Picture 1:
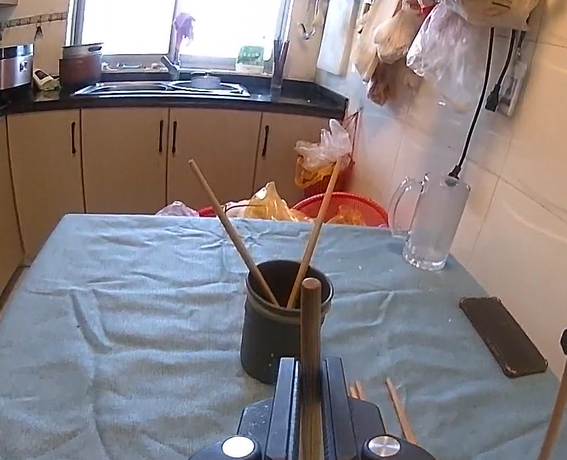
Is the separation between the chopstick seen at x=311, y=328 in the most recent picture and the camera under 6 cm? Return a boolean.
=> false
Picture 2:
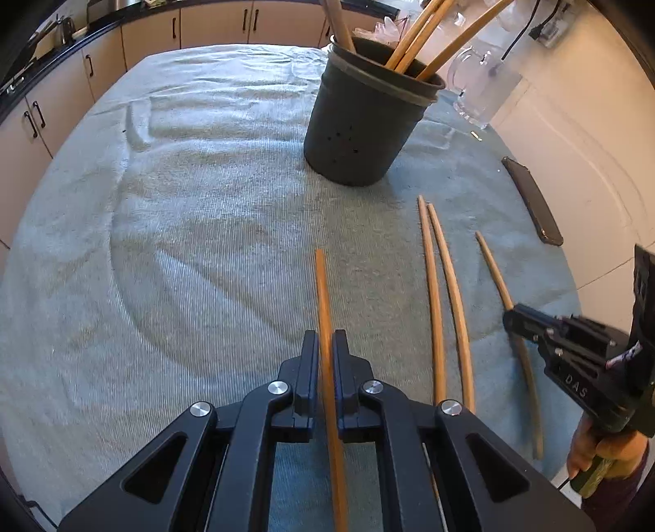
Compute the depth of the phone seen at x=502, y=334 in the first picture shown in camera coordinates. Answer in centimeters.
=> 47.1 cm
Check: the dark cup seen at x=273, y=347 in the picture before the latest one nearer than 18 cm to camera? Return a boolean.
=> false
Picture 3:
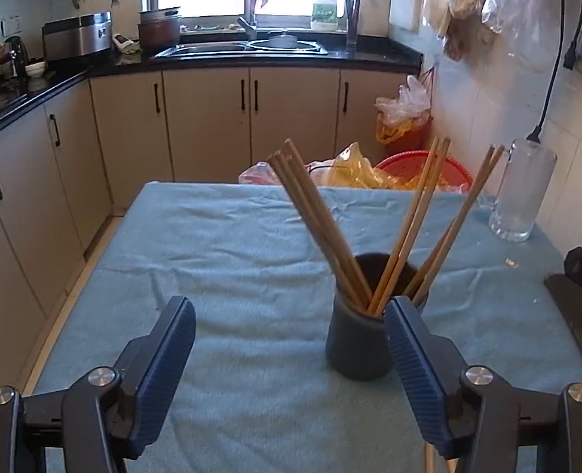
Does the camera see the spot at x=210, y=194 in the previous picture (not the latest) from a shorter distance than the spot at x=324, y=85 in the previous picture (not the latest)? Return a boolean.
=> false
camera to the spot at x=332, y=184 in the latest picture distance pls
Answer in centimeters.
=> 92.5 cm
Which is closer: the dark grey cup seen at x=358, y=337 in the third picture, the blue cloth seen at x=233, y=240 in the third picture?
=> the dark grey cup
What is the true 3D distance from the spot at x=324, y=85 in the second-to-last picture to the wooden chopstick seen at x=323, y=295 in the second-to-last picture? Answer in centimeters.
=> 13.4 cm
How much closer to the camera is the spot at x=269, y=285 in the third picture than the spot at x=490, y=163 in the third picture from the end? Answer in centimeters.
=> 29.5 cm
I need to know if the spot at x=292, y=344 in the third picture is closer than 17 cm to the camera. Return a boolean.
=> false
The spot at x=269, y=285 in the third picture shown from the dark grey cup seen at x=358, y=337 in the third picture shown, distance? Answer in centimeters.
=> 16.4 cm
